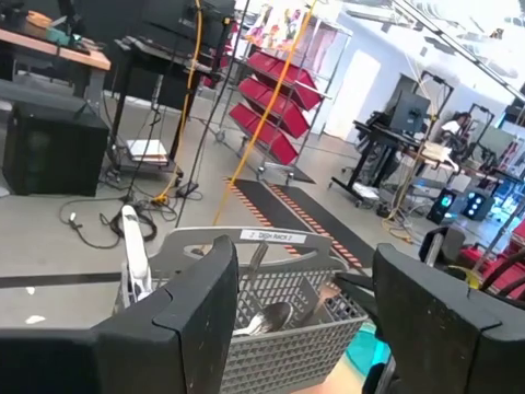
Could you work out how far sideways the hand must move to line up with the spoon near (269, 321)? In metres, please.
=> 0.018 to the left
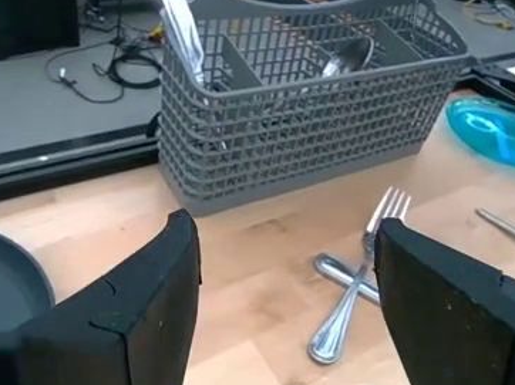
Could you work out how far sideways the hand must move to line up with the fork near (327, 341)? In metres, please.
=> 0.051 to the right
